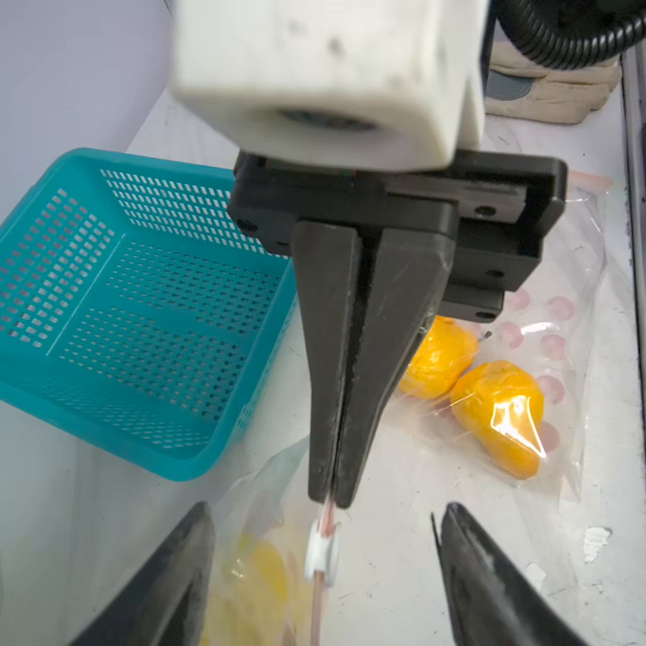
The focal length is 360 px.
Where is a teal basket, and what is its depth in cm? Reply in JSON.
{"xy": [113, 315], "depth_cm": 45.2}
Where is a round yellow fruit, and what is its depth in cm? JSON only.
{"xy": [498, 395], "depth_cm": 27.8}
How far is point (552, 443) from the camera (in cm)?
31.5
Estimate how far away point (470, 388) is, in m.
0.291
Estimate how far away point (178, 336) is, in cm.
42.6
